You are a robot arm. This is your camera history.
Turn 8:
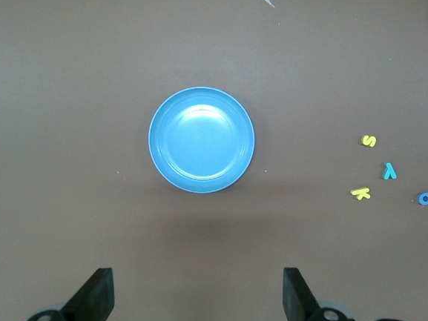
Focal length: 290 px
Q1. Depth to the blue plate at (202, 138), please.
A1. 0.553 m

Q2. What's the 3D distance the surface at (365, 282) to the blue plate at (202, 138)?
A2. 0.448 m

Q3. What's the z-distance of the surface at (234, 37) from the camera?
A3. 0.532 m

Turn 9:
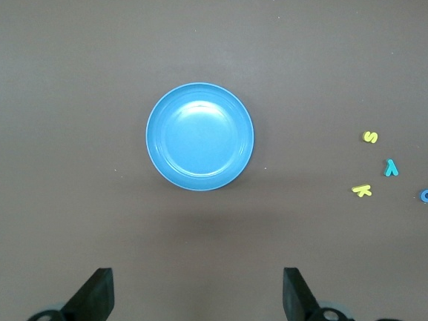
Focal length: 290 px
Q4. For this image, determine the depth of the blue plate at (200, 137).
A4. 0.544 m

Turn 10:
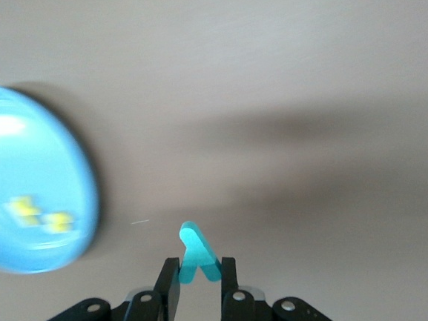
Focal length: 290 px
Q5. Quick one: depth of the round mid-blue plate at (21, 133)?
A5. 0.282 m

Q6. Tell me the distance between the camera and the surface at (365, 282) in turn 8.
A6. 0.583 m

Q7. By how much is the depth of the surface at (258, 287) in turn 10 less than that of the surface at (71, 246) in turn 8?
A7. 0.313 m

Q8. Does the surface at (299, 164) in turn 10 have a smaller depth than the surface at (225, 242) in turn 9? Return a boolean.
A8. True

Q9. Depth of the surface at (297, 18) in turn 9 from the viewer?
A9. 0.511 m

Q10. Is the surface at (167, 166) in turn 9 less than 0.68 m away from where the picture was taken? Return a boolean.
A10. True

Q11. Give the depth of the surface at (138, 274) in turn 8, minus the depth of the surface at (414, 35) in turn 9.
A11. 0.096 m

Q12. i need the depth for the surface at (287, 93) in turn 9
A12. 0.531 m

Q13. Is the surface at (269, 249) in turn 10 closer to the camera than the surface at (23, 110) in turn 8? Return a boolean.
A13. True

